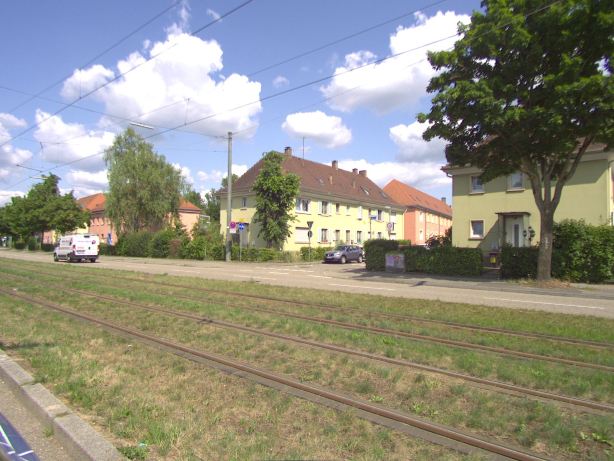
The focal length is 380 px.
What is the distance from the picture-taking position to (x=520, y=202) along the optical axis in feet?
75.2

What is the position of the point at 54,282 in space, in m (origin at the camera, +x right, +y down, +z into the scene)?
(-8.80, 1.77, 13.16)

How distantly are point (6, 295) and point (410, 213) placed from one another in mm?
54172

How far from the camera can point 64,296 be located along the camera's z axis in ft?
31.8

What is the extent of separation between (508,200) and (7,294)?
24.4m

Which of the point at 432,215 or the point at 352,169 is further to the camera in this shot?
the point at 432,215

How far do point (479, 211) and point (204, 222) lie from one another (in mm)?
26562

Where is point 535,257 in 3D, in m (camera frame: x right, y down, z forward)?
(10.50, 1.19, 17.85)

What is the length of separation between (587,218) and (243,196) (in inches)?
1109

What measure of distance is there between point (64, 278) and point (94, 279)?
4.32 ft

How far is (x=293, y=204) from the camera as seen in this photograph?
36.0 metres

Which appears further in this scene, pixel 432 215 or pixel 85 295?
pixel 432 215

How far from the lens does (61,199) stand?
5799 cm

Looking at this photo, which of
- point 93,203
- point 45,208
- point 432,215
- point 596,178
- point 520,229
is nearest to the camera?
point 596,178

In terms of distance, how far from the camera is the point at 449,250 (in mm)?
19965

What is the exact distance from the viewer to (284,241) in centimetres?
3498

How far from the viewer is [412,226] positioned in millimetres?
58097

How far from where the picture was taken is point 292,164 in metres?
39.9

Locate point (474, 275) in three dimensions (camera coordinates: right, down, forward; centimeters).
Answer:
(759, 198, 1754)

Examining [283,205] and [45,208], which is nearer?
[283,205]

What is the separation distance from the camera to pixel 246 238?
121 ft

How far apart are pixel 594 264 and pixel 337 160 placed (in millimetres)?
34550

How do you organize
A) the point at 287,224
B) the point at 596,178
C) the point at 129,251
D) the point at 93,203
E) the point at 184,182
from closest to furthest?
the point at 596,178 → the point at 287,224 → the point at 129,251 → the point at 184,182 → the point at 93,203
